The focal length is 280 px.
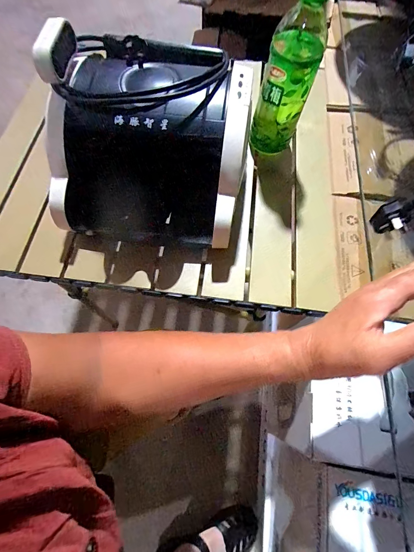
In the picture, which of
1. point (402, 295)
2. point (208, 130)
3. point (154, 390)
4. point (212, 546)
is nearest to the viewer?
point (402, 295)

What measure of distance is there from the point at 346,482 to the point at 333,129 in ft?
1.910

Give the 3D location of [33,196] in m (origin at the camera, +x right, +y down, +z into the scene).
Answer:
(-0.456, -0.208, 0.738)

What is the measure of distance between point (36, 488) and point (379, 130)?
73.8cm

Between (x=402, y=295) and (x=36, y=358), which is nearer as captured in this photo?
(x=402, y=295)

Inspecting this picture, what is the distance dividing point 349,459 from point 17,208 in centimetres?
91.6

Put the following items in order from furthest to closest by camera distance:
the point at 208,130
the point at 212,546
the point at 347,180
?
1. the point at 212,546
2. the point at 347,180
3. the point at 208,130

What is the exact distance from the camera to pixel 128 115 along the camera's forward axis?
311 millimetres

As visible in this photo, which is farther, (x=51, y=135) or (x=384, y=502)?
(x=51, y=135)

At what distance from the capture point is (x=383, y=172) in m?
0.534

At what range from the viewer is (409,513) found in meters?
0.329

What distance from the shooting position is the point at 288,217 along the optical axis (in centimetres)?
39.8

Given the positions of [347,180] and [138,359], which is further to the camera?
[347,180]

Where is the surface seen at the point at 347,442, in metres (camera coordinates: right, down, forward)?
(0.182, 0.214, 0.363)

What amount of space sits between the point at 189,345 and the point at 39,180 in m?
0.642

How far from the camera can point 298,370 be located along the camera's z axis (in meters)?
0.239

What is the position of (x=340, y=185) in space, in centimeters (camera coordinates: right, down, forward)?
(24.4, -16.7, 51.6)

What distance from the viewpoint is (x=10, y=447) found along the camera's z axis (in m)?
0.197

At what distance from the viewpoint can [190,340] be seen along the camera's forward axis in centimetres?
28.8

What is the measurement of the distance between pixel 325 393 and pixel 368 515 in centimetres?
13.6

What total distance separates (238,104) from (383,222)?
204mm

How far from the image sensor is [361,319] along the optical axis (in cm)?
22.0

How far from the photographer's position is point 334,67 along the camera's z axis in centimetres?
65.8
